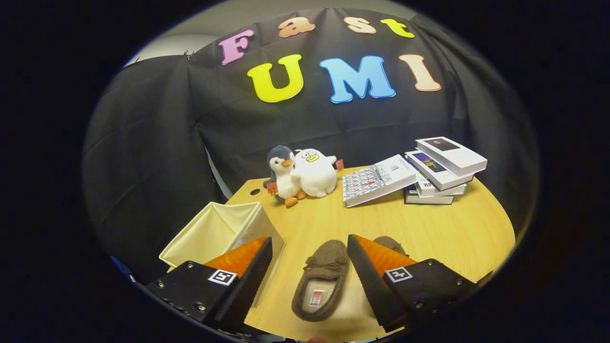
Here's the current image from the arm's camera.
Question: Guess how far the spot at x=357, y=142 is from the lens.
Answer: About 77.4 cm

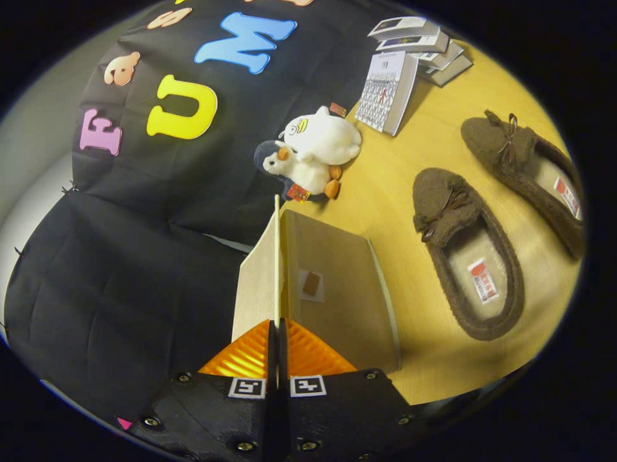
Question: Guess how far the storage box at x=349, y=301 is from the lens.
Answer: About 23.1 cm

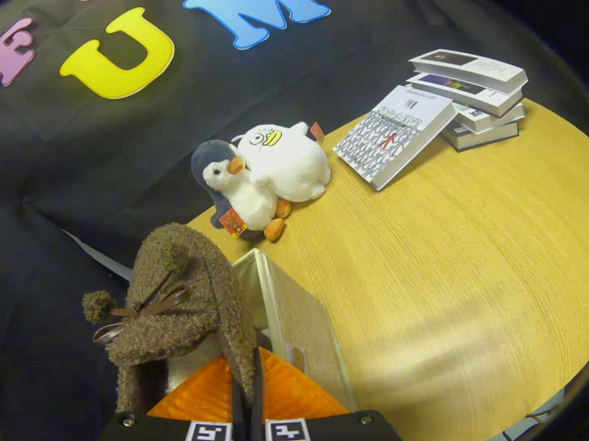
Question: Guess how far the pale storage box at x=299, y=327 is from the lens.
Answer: About 21.9 cm

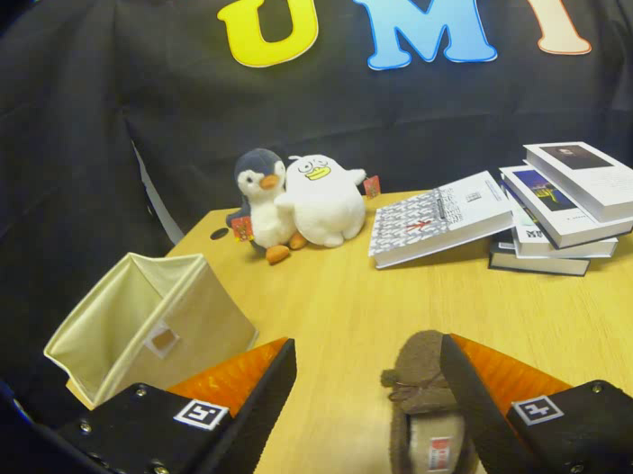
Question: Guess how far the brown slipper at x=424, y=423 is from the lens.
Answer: About 22.6 cm

